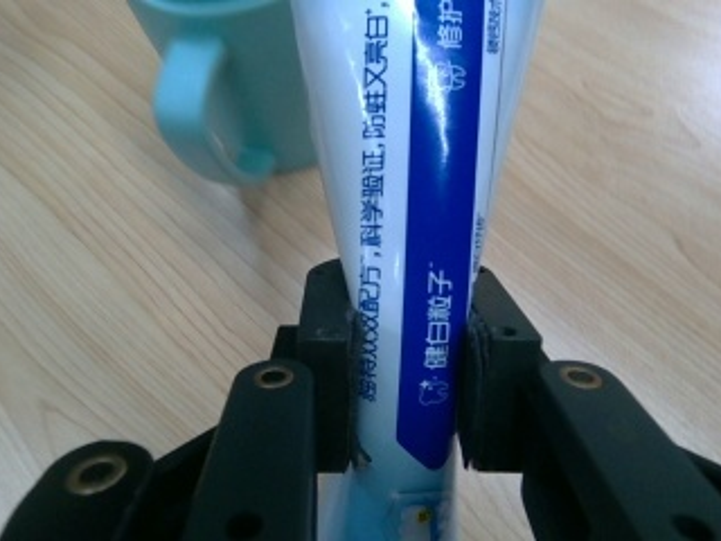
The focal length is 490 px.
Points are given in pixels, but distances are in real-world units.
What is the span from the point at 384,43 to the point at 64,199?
226 millimetres

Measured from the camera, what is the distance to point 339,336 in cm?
7.4

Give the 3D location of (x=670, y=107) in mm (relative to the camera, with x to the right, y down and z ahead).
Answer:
(150, -79, 239)

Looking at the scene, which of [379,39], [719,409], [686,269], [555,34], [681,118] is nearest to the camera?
[379,39]

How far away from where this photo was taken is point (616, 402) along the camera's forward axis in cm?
6.6

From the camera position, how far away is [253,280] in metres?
0.218

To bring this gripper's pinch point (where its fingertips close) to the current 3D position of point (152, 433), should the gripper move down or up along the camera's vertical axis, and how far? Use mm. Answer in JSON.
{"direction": "down", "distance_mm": 60}

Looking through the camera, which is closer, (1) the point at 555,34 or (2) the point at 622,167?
(2) the point at 622,167

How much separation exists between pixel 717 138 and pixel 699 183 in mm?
28

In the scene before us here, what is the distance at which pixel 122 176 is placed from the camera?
0.242 metres

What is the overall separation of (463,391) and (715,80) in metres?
0.252

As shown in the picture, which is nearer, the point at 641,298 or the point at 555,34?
the point at 641,298

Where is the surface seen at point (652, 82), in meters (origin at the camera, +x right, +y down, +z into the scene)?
(0.145, -0.094, 0.245)

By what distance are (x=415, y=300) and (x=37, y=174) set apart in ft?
0.811

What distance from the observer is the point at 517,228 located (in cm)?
22.0

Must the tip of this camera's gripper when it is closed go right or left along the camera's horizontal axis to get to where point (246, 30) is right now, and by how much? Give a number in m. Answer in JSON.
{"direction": "left", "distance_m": 0.042}

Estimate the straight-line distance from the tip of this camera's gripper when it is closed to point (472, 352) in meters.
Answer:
0.036

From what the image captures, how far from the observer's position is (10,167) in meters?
0.248

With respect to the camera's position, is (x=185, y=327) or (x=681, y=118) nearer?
(x=185, y=327)

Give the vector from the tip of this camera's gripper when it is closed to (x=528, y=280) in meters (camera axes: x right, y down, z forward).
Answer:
(0.065, -0.002, 0.098)

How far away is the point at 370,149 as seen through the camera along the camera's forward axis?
75 mm

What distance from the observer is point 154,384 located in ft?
0.669

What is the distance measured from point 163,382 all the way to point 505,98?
18.2 cm

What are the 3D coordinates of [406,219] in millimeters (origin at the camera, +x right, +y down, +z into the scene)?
(7, -8, 76)

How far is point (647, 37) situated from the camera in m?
0.255

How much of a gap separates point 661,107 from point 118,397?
0.283m

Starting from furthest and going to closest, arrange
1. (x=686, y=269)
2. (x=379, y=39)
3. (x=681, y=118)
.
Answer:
(x=681, y=118) → (x=686, y=269) → (x=379, y=39)
